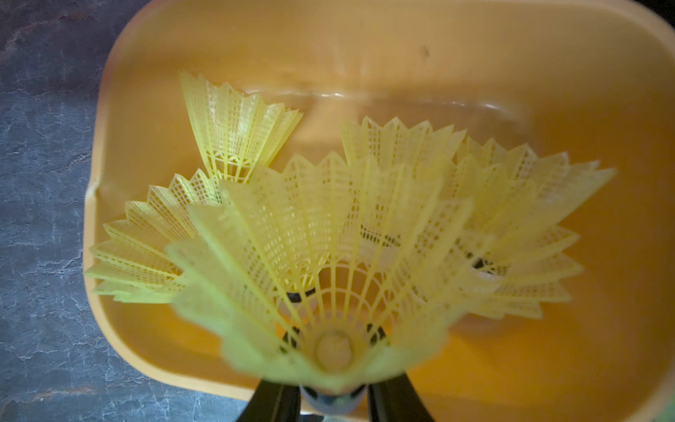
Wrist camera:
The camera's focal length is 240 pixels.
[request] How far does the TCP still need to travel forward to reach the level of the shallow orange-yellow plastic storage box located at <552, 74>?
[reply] Looks like 0.07 m.
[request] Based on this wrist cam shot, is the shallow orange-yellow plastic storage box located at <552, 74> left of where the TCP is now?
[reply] nope
